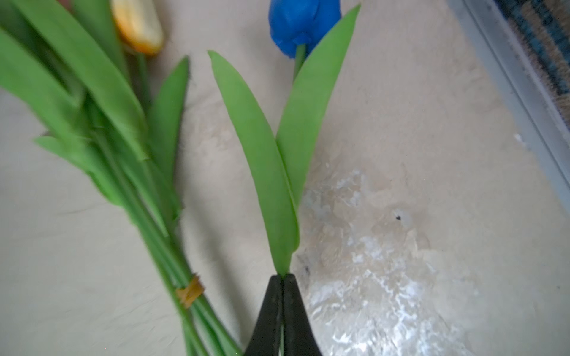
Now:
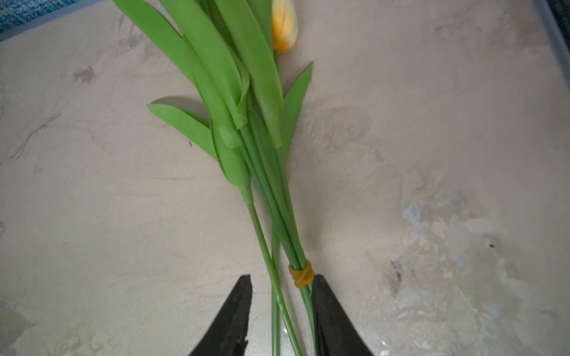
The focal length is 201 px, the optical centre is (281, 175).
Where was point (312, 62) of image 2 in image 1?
[187, 56]
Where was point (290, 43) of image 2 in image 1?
[153, 41]
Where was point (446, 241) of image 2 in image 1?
[351, 222]
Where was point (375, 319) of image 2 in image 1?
hidden
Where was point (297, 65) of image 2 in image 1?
[174, 62]
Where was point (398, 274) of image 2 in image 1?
[306, 268]
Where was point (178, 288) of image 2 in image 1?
[96, 324]
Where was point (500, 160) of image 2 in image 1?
[397, 120]
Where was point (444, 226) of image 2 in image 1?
[347, 206]
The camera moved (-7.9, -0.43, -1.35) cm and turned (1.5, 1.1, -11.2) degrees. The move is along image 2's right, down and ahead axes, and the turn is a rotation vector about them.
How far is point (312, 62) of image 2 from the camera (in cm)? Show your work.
Same point in image 1: (187, 56)
Lens distortion: small, but non-square pixels can throw off triangulation
Estimated depth ≈ 16.0 cm
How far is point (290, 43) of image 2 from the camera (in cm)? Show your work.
Same point in image 1: (153, 41)
Lens distortion: small, but non-square pixels can throw off triangulation
Estimated depth ≈ 14.8 cm
